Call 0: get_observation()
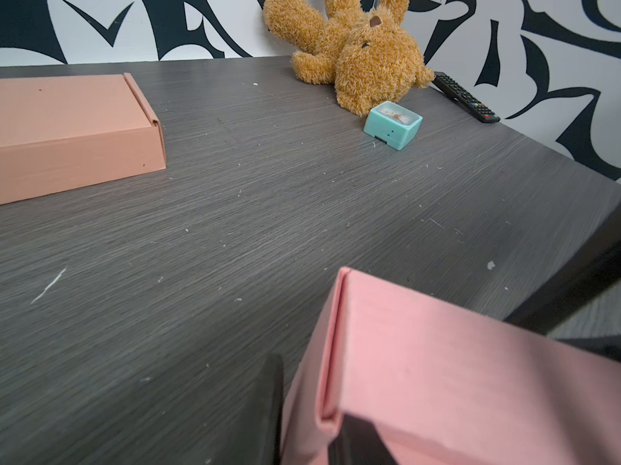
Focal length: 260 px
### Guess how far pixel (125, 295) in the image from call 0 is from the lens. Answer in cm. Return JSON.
{"result_cm": 16.1}

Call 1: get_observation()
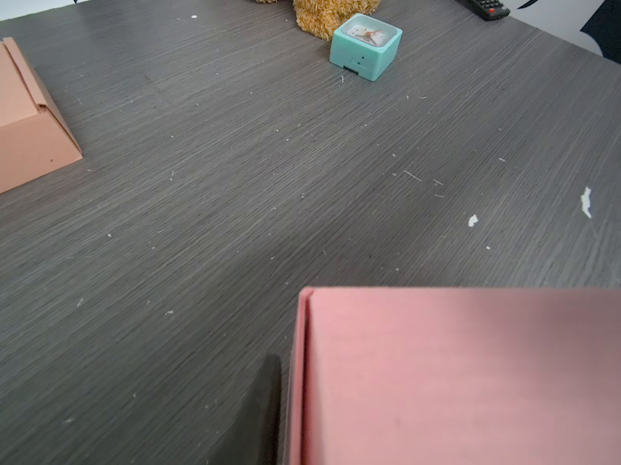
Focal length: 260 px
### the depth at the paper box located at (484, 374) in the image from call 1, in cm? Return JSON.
{"result_cm": 6.1}

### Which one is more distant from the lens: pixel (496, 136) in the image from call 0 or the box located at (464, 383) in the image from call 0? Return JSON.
{"result": "pixel (496, 136) in the image from call 0"}

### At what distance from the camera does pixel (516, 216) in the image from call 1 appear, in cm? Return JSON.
{"result_cm": 21.5}

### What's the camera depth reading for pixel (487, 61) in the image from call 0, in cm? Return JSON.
{"result_cm": 53.9}

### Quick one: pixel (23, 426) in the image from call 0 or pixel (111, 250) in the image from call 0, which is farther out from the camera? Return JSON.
{"result": "pixel (111, 250) in the image from call 0"}

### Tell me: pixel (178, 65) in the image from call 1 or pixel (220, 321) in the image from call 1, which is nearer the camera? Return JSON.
{"result": "pixel (220, 321) in the image from call 1"}

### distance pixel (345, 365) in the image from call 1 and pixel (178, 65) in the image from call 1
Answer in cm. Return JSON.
{"result_cm": 32.2}

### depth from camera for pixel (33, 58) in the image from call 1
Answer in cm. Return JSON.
{"result_cm": 25.1}

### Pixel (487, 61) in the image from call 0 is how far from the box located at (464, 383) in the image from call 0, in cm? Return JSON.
{"result_cm": 68.1}

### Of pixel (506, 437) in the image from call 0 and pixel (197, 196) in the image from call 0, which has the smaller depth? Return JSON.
{"result": "pixel (506, 437) in the image from call 0"}

